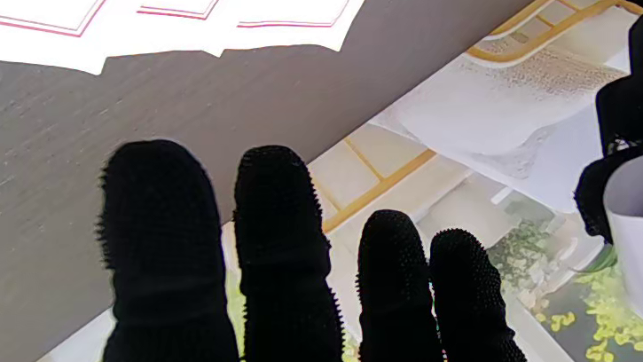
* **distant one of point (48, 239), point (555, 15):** point (555, 15)
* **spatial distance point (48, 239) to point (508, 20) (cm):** 50.4
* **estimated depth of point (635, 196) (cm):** 8.3
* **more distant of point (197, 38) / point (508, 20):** point (508, 20)
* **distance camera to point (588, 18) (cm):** 55.1
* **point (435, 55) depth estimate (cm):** 50.3
